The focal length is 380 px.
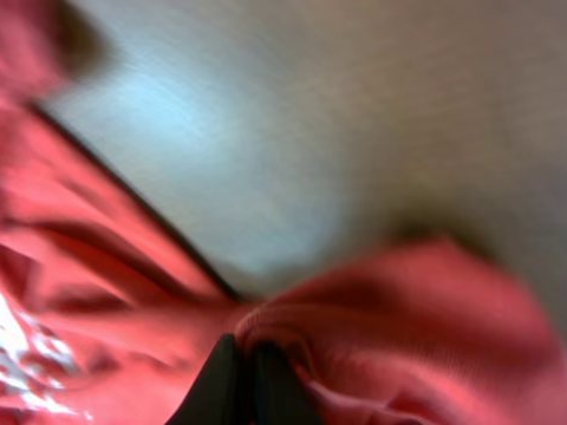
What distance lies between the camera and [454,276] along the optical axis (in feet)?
0.374

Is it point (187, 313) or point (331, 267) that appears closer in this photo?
point (331, 267)

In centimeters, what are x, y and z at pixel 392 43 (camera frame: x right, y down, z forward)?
(2.9, -4.5, 10.5)

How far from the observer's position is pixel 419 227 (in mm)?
124

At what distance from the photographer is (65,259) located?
173 millimetres

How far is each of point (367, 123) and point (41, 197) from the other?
153 mm

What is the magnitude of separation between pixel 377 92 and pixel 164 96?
75mm

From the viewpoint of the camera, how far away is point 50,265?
0.587 feet

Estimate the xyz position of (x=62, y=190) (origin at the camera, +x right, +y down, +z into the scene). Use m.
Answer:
(-0.102, -0.010, 0.169)

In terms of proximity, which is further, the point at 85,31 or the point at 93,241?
the point at 93,241

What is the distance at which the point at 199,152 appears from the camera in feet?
0.464

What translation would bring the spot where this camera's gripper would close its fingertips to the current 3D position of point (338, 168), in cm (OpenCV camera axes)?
(2.5, -4.9, 3.0)

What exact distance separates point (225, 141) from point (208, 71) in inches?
0.94

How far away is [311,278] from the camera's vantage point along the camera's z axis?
0.483 feet

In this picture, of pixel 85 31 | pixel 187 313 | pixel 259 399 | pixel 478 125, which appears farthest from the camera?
pixel 187 313

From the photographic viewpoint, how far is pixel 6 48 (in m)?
0.127

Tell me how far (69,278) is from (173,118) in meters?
0.099

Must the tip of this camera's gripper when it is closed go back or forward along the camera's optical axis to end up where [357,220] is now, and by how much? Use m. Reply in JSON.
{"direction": "forward", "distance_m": 0.036}

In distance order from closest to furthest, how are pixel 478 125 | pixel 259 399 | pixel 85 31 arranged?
pixel 259 399, pixel 478 125, pixel 85 31

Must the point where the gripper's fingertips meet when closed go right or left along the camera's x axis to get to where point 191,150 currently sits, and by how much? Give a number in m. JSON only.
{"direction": "left", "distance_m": 0.027}

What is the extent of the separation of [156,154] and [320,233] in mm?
71

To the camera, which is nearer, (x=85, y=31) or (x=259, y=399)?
(x=259, y=399)

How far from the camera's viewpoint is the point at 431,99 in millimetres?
107

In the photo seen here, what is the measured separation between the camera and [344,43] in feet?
0.356

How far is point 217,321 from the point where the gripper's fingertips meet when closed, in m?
0.073

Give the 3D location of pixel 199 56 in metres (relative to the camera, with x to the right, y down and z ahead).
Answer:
(-0.028, -0.052, 0.125)

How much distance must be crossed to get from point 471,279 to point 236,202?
3.20 inches
